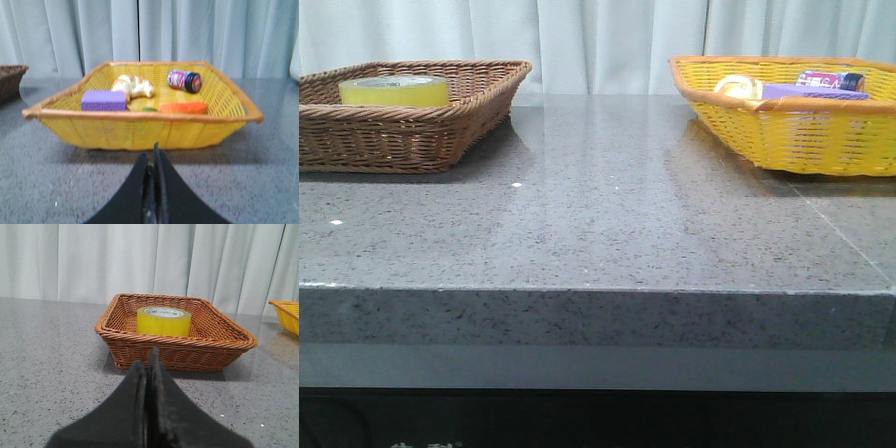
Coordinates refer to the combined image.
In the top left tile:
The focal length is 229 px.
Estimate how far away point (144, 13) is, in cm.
70.1
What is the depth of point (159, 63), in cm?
62.5
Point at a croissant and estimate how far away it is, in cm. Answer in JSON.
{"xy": [133, 85], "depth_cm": 52.6}
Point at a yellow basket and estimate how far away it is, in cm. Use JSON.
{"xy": [140, 128], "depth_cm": 28.1}
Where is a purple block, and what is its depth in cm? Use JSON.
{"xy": [103, 100], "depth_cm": 32.2}
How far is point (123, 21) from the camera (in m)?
0.717
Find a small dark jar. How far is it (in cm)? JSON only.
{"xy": [184, 80], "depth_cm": 55.0}
